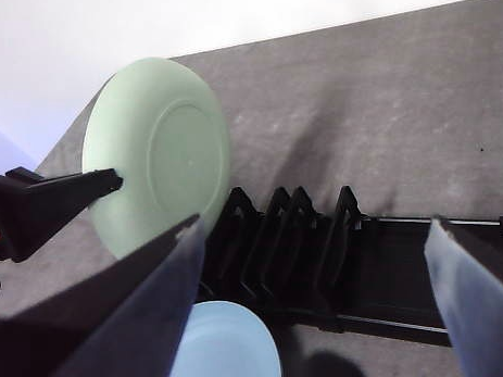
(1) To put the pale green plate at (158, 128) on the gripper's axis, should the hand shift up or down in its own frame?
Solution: down
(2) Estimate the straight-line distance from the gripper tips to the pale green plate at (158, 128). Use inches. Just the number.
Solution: 12.8
